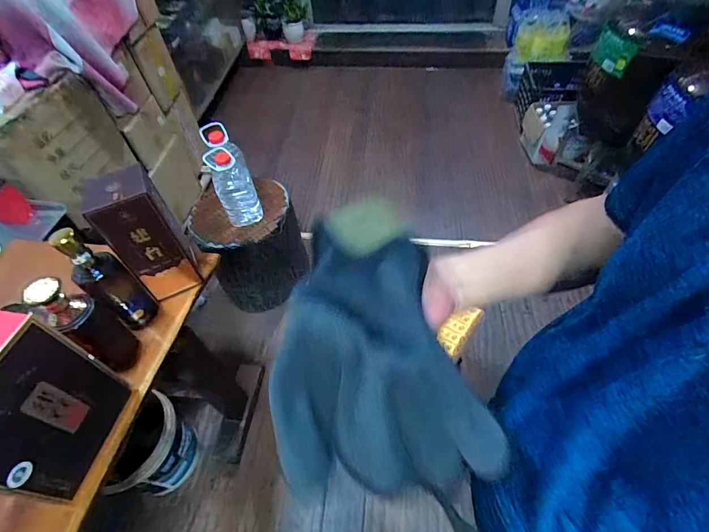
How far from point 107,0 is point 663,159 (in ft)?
5.63

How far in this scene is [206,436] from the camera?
4.222ft

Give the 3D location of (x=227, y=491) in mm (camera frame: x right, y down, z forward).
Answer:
(-435, 776, 1271)

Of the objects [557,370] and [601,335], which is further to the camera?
[557,370]

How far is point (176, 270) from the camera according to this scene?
0.81 meters

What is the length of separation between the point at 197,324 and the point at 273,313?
12.24 inches

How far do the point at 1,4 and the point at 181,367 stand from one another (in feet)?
3.92

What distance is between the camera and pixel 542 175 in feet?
7.19

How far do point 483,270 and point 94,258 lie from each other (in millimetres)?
666

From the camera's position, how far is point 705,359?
0.20m

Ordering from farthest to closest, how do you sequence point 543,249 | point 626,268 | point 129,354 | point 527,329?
point 129,354
point 527,329
point 543,249
point 626,268

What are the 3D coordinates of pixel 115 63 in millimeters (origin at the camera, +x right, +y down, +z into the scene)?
(-872, -740, 1347)

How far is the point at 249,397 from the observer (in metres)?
1.39

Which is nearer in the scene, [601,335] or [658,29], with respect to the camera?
[601,335]

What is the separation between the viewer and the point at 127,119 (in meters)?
1.50

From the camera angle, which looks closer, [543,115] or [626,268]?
[626,268]

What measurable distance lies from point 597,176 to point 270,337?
175.7 centimetres

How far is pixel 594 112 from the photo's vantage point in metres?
1.56

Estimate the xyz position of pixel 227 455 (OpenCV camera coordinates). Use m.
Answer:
(-0.448, 0.667, 1.303)

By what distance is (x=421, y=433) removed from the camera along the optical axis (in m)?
0.30

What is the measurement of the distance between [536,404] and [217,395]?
1.23m

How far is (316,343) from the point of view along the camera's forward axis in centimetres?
30.2

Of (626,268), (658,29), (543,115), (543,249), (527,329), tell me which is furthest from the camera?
(543,115)
